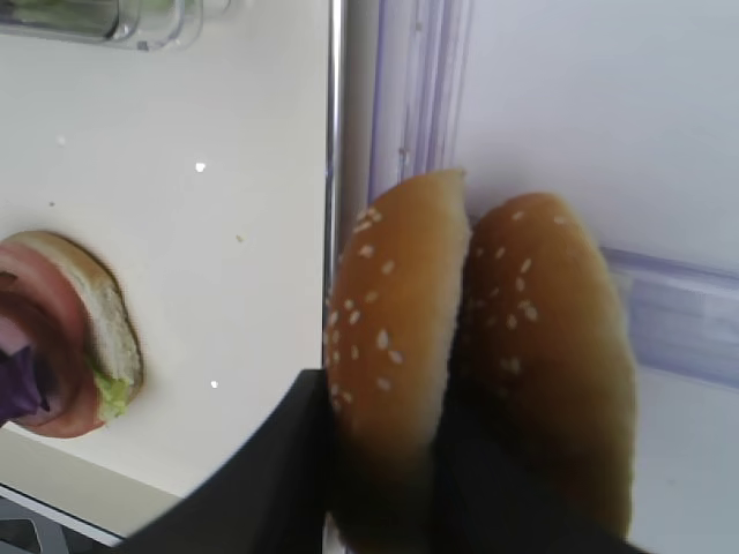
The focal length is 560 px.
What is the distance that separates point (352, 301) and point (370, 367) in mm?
13

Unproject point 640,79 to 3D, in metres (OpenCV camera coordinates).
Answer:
(0.067, -0.045, 0.142)

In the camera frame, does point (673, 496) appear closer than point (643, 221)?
No

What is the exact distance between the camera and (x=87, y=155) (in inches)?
8.53

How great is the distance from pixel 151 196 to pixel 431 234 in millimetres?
149

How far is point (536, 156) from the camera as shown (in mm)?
157

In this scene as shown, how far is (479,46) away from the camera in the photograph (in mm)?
152

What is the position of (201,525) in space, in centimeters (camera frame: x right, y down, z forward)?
(-2.0, 3.1, 6.7)

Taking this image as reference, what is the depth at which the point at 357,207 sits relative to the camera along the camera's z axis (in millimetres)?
182

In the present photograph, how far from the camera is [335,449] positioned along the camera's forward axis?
0.10m

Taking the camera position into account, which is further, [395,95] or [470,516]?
[395,95]

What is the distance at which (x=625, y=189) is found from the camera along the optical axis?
0.15 m

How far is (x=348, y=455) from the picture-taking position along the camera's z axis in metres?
0.09

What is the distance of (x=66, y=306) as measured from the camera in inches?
8.71

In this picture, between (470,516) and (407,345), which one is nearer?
(470,516)

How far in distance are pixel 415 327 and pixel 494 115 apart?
0.09m

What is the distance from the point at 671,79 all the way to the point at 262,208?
0.421ft
